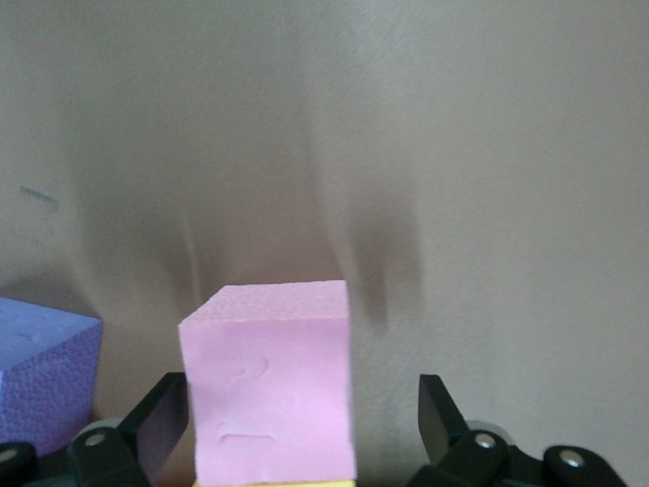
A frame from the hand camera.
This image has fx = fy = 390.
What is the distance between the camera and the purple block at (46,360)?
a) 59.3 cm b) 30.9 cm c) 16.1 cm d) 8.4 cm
c)
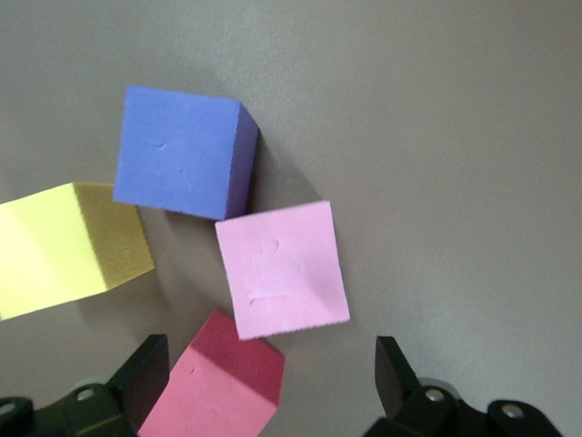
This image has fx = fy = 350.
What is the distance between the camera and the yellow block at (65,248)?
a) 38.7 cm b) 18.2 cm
b)
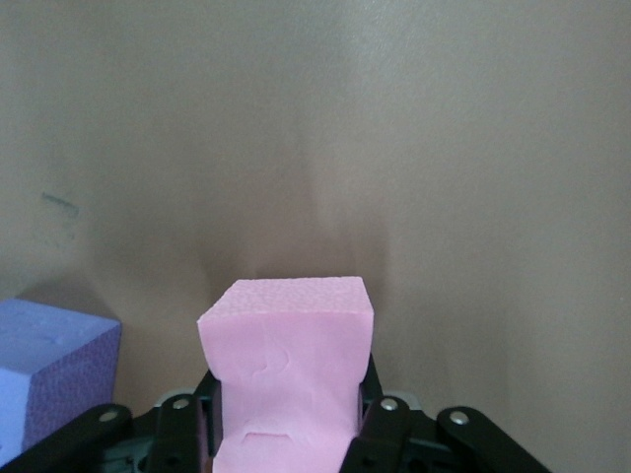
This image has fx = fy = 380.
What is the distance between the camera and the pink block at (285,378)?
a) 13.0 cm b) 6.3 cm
a)
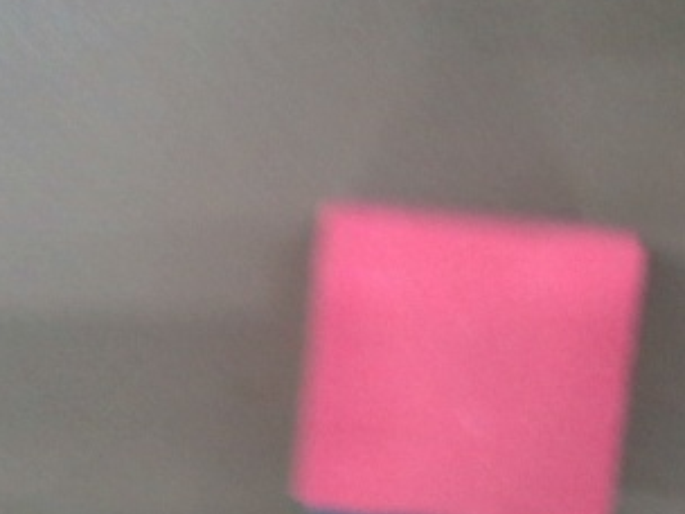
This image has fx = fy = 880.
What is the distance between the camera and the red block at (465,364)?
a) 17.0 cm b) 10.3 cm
a)
